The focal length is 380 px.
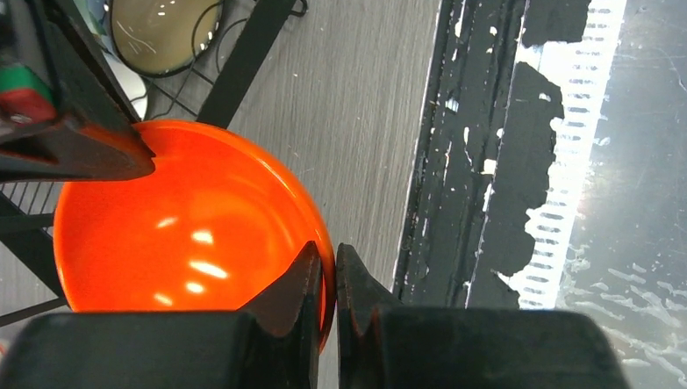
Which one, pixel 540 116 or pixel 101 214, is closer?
pixel 101 214

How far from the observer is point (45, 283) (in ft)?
1.311

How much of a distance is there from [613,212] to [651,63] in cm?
11.6

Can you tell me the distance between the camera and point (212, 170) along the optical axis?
0.475 ft

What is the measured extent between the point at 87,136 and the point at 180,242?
6.7 centimetres

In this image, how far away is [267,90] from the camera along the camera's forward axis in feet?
1.268

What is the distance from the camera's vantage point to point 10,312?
20.38 inches

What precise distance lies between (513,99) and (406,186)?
0.116 metres

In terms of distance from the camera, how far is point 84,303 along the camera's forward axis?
0.150 metres

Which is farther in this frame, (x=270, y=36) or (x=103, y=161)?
(x=270, y=36)

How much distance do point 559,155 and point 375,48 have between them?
18.4cm

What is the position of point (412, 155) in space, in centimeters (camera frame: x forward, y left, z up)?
(35.1, -6.3, 3.5)

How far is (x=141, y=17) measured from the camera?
0.321 metres

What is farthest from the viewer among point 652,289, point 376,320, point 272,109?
point 272,109

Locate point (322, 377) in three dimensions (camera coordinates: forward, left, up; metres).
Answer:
(0.392, 0.022, -0.192)

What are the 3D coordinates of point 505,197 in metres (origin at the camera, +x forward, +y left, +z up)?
(0.329, -0.139, -0.002)

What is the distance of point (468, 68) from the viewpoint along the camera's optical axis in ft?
1.090

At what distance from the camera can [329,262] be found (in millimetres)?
119

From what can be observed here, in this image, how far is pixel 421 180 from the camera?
351 millimetres

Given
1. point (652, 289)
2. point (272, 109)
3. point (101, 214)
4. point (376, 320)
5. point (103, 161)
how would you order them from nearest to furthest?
point (376, 320), point (103, 161), point (101, 214), point (652, 289), point (272, 109)

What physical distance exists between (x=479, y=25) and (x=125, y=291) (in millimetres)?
327

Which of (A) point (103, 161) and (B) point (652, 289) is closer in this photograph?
(A) point (103, 161)

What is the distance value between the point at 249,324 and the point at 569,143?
343mm
